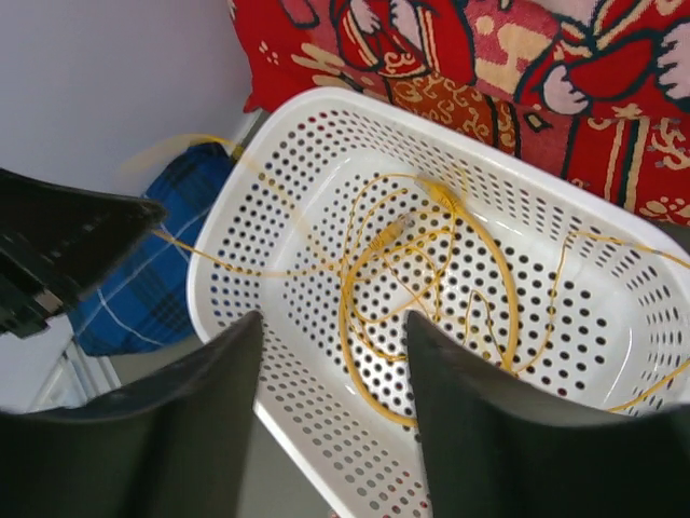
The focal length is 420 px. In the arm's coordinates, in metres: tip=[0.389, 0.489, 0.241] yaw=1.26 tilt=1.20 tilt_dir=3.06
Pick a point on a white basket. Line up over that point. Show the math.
White basket: at (621, 335)
Going straight down, the gripper lands at: (472, 351)
Error right in the image ≈ 0.098 m
Error up in the image ≈ 0.007 m
Image right, in the arm's axes = (cos(yaw), sin(yaw)) = (cos(1.26), sin(1.26)) = (0.306, 0.952)
Image up, in the arm's axes = (-sin(yaw), cos(yaw)) = (-0.952, 0.306)
Move = error right × image right + error up × image up = 0.098 × (0.306, 0.952) + 0.007 × (-0.952, 0.306) = (0.023, 0.095) m
Target = tip + move = (0.389, 0.489) + (0.023, 0.095) = (0.412, 0.584) m
Length of the move = √(0.023² + 0.095²) = 0.098 m
Lined up before moving (within 0.02 m)? 0.098 ≥ 0.02, so no
